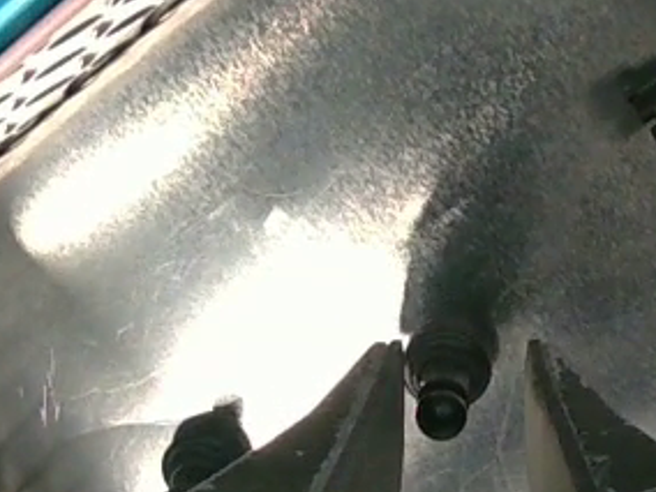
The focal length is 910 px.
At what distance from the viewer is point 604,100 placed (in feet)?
0.47

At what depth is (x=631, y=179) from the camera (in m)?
0.14

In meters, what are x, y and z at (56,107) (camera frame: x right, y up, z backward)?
(-0.044, 0.023, -0.157)

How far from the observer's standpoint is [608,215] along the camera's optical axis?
14.8cm

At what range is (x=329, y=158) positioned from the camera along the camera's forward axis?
0.504 feet

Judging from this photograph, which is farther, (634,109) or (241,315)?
(241,315)

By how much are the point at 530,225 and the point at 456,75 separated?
0.03 meters

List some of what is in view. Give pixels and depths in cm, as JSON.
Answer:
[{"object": "pink tray", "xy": [185, 239], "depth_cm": 16.3}]

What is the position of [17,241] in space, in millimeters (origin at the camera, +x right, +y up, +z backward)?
(-54, 1, -168)

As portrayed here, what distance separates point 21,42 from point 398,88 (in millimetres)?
61

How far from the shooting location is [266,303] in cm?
16.5

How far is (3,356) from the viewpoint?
0.18m

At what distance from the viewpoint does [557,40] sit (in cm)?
14.0

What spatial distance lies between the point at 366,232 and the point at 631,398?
0.06 metres

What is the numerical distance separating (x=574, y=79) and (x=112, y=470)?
0.11 m

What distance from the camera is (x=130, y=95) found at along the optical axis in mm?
155

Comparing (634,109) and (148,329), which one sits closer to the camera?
(634,109)
